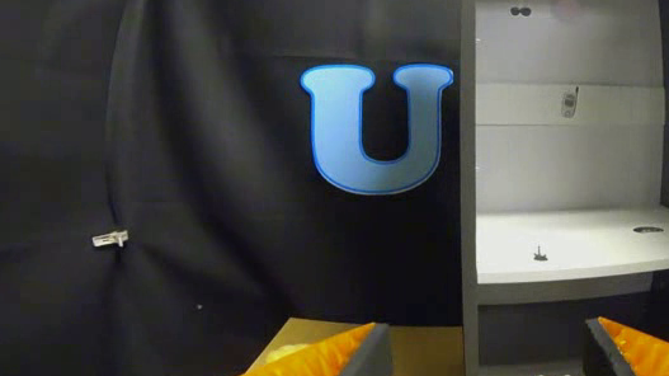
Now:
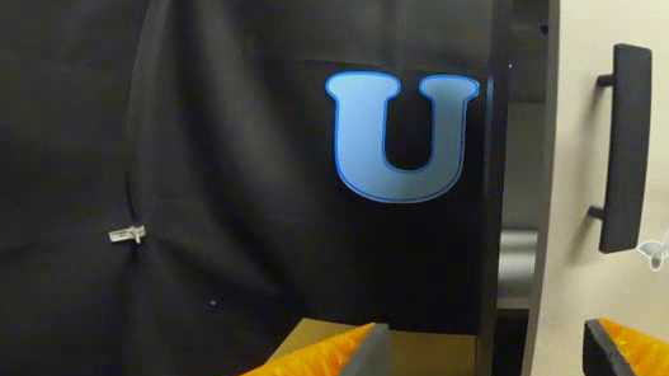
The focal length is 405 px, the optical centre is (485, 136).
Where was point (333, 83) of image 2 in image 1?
[308, 77]
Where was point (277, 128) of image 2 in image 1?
[254, 126]
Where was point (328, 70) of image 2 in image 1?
[303, 65]
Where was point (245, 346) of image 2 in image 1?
[234, 347]
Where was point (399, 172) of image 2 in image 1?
[377, 163]
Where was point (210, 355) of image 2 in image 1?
[199, 356]
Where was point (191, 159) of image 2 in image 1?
[170, 161]
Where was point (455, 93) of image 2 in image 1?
[429, 82]
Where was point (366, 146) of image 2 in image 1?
[343, 139]
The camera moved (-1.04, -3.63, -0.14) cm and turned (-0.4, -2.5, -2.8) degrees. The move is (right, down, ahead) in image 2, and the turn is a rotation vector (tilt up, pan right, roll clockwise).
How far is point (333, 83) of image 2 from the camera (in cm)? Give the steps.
Same point in image 1: (308, 77)
Lens distortion: too large to triangulate
Estimated depth: about 84.5 cm
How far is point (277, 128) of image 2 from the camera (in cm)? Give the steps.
Same point in image 1: (254, 126)
Lens distortion: too large to triangulate
Estimated depth: about 82.8 cm
